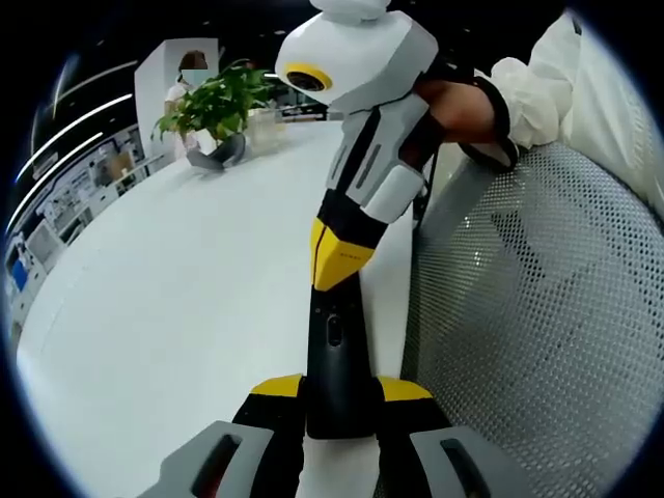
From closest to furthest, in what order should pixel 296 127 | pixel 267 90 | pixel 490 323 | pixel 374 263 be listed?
pixel 490 323, pixel 374 263, pixel 267 90, pixel 296 127

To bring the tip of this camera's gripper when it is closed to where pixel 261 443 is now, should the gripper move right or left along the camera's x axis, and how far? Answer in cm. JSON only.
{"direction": "left", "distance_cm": 2.4}

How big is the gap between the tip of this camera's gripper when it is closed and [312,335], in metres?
0.02

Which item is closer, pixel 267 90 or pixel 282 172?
pixel 282 172

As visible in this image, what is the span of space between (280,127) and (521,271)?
696 millimetres

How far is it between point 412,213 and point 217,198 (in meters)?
0.33

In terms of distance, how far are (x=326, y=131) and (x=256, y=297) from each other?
2.871 feet

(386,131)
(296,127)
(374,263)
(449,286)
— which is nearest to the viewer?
(386,131)

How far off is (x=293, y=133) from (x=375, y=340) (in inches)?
37.68

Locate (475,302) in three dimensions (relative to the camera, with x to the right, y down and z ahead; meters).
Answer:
(0.093, 0.026, 0.132)

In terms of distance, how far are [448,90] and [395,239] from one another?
16.4 cm

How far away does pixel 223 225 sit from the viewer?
0.862 ft

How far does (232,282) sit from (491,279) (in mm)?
214

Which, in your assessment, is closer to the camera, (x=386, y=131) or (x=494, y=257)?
(x=386, y=131)

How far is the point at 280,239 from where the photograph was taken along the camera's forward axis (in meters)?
0.23

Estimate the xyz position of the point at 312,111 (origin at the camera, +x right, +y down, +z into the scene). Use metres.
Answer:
(-0.243, -1.242, 1.439)

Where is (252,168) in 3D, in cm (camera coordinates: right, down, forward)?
(-21.1, -22.6, 44.5)

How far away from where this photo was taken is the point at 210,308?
16.5 centimetres

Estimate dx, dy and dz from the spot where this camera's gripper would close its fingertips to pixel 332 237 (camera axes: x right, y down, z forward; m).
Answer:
(-0.003, -0.067, 0.000)

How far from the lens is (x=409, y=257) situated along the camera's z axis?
206mm

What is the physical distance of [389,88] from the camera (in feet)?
0.24

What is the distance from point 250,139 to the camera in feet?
1.63

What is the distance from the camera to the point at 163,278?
0.19 metres

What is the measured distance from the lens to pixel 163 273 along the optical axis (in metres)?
0.20

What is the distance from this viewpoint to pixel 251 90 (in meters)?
0.42

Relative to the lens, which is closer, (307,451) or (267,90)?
(307,451)

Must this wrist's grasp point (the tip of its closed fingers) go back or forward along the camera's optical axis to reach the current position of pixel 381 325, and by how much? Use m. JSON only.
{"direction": "forward", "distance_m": 0.029}
